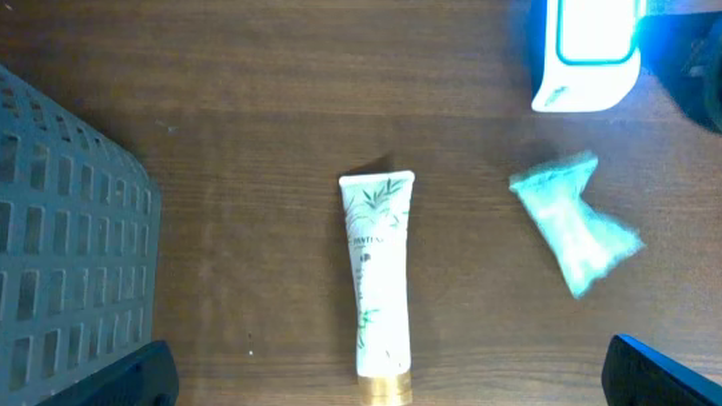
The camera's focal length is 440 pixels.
To drag the teal packet at (x=593, y=241) away from the tube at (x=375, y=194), should I pull it rightward in the picture?
Answer: yes
In the camera's image, would moving the teal packet at (x=593, y=241) straight to the left head it toward the tube?
Answer: yes
